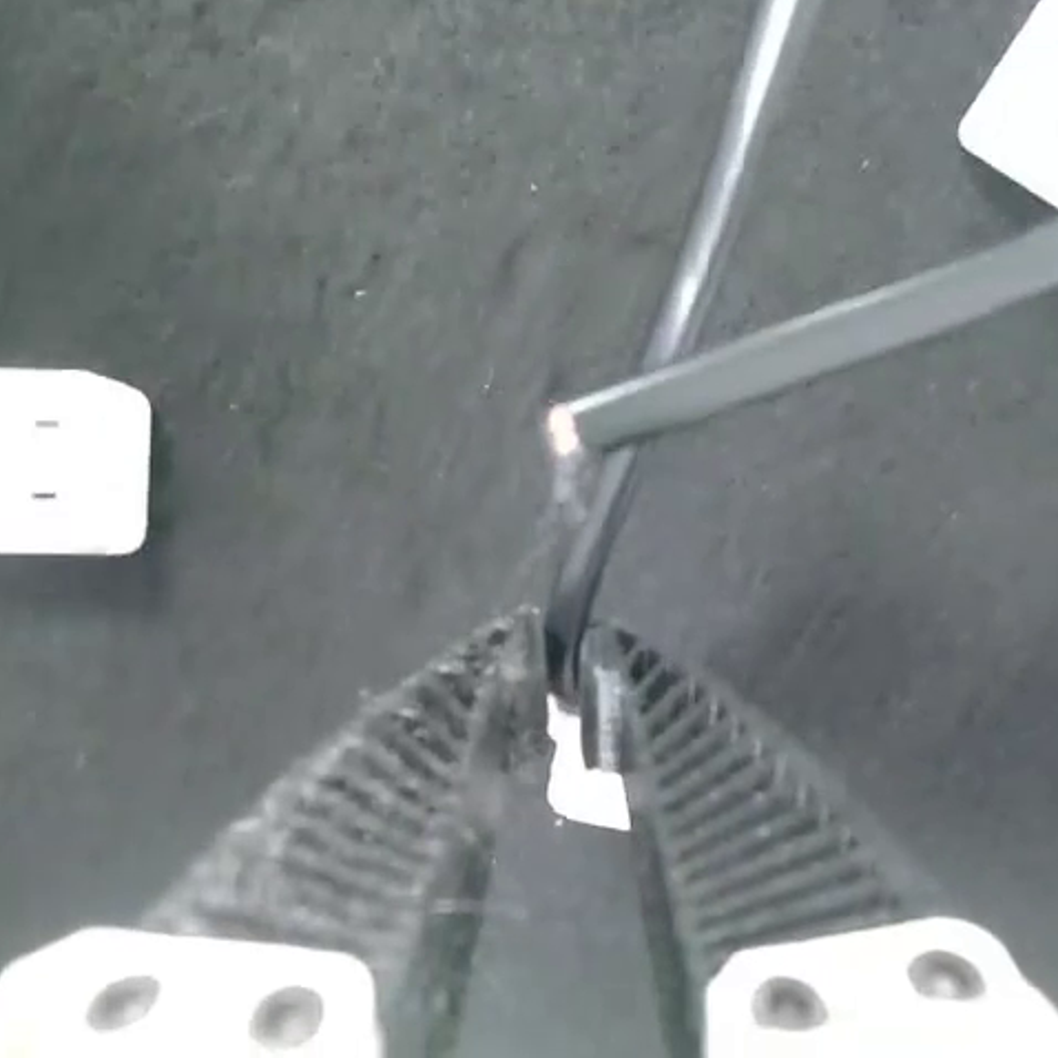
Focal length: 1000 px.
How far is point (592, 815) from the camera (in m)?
0.183
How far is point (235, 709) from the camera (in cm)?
18.1
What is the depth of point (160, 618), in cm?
18.1
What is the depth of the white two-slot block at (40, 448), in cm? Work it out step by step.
Actual size ≈ 3.3 cm
Endpoints: (40, 370), (40, 554)
Size in the image = 554 - 370 = 184 px
Depth = focal length · actual size / size in the image = 1000 · 3.3 / 184 = 17.9 cm
